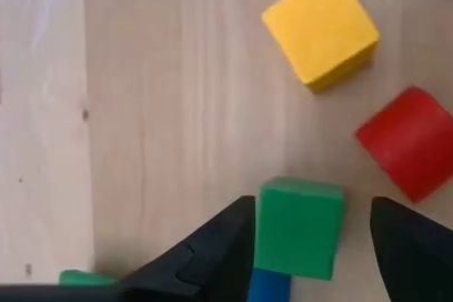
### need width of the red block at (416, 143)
0.030 metres

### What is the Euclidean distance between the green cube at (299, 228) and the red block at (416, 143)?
0.051 metres

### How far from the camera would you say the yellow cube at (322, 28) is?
0.119 metres

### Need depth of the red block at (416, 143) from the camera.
0.126 metres

